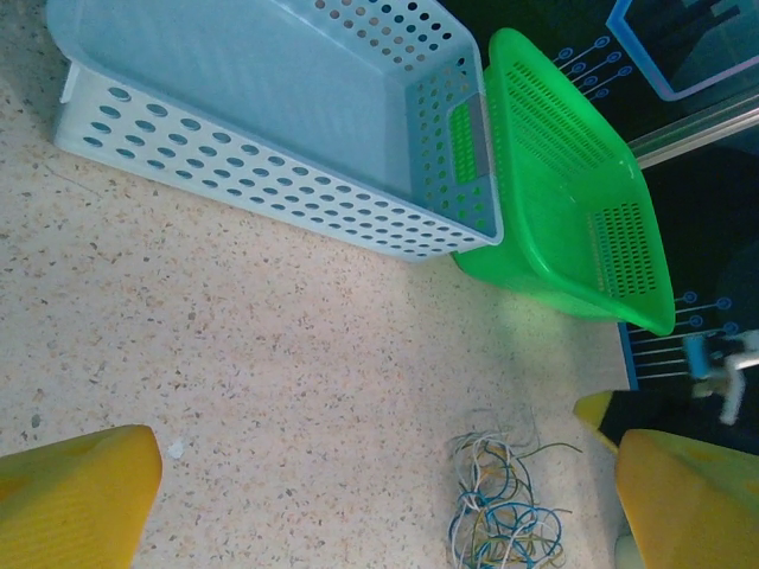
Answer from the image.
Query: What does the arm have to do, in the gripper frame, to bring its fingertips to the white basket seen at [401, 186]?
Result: Right: 0.012 meters; down: 0.038 meters; forward: 0.342 meters
